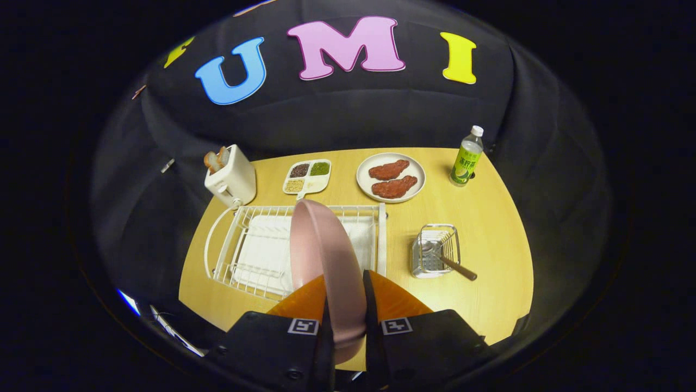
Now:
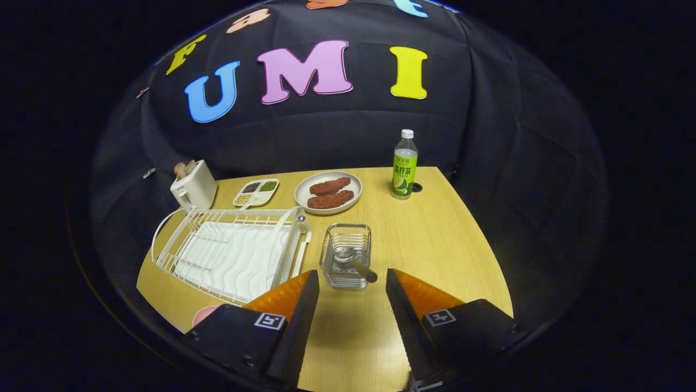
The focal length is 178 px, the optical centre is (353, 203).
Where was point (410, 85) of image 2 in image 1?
[461, 70]
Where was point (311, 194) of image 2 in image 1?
[372, 178]
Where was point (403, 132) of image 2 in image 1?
[474, 128]
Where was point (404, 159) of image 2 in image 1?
[472, 154]
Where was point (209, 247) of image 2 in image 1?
[270, 246]
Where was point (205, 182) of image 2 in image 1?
[243, 169]
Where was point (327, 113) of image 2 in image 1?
[378, 90]
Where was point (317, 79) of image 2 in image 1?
[366, 55]
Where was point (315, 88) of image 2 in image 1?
[364, 64]
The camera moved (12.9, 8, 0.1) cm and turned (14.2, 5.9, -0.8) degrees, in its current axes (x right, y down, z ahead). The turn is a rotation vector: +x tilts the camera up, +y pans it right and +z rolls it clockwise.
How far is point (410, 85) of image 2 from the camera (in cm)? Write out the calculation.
In image 1: (461, 70)
Lens distortion: too large to triangulate
Estimated depth ≈ 50.1 cm
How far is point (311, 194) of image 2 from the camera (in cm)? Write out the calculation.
In image 1: (372, 178)
Lens distortion: small
Corrected for the turn = (372, 178) rotated by (-14.2, -5.9, 0.8) degrees = (354, 223)
Parallax in x = 354 - 311 = 43 px
Pixels from centre = 354 - 353 = 1 px
Depth = (focal length · move right - pixels from centre · move ahead) / parallax = (178 · 12.9 - 1 · 0.1) / 43 = (2296.2 - 0.1) / 43 = 2296.1 / 43 = 53.4 cm
